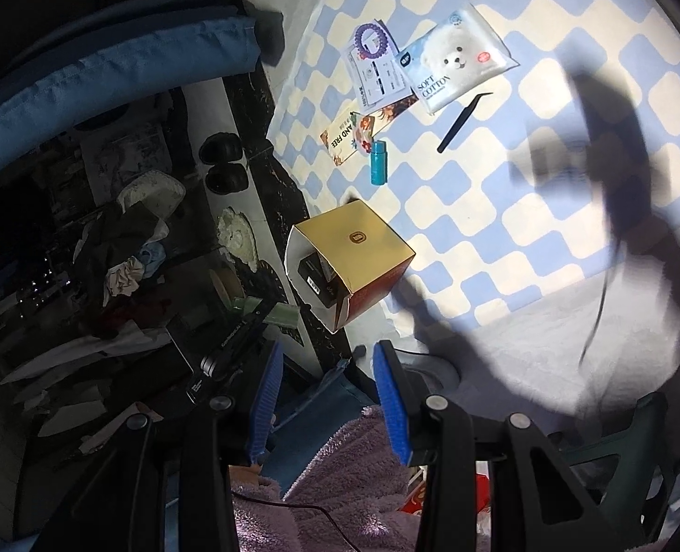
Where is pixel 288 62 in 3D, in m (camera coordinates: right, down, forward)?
(-0.096, -0.422, 0.444)

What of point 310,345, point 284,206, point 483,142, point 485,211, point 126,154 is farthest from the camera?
point 126,154

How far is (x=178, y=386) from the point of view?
135.7 cm

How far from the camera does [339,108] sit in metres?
0.422

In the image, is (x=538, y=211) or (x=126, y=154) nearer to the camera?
(x=538, y=211)

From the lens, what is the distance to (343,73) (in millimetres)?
374

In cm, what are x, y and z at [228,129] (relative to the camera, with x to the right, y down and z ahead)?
(-34.3, -46.3, 76.8)

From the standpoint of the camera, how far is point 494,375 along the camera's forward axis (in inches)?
16.56

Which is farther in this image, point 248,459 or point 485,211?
point 485,211

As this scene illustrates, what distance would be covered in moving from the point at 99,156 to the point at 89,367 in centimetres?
134.4

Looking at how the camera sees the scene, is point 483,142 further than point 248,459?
Yes

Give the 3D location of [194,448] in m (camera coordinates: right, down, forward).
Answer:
(-0.038, 0.045, 0.058)

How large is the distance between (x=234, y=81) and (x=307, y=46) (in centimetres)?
35.2

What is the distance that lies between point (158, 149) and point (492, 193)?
1869 millimetres

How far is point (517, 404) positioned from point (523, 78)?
0.489 meters

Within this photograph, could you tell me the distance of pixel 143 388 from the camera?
1.332m

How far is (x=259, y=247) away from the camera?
0.990 meters

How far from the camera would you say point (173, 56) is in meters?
0.302

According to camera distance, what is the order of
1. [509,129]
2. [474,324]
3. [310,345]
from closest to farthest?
[509,129] < [474,324] < [310,345]

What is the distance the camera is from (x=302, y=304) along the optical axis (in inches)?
36.05

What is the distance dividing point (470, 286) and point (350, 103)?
0.340m

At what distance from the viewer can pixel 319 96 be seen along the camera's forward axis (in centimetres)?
44.0

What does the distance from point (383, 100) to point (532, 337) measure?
396mm
